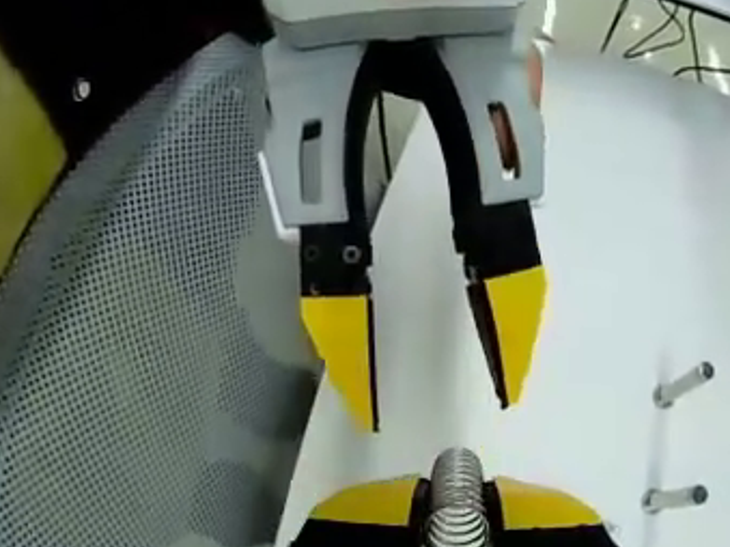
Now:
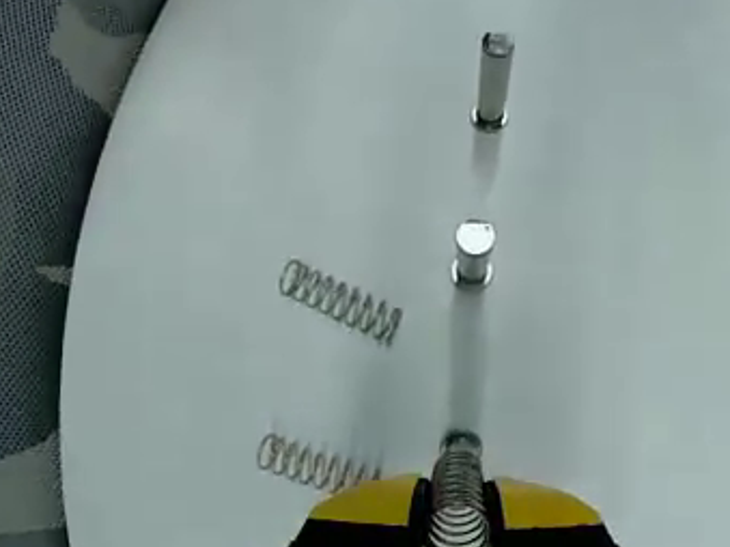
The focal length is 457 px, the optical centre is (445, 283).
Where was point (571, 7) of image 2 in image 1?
[705, 305]
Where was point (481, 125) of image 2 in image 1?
[657, 404]
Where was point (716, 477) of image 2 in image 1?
out of view
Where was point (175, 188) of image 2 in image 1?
[426, 422]
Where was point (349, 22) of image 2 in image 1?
[563, 303]
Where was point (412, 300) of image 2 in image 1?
[616, 521]
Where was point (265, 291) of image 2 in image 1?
hidden
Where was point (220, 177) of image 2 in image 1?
[472, 421]
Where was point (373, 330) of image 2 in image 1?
hidden
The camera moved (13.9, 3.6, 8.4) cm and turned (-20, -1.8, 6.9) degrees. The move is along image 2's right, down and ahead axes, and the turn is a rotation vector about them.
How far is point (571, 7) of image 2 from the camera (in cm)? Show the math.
Same point in image 1: (705, 305)
Lens distortion: too large to triangulate
Depth by eye ≈ 21.3 cm
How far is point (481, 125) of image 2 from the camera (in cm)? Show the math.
Same point in image 1: (657, 404)
Lens distortion: too large to triangulate
Depth by eye ≈ 19.9 cm
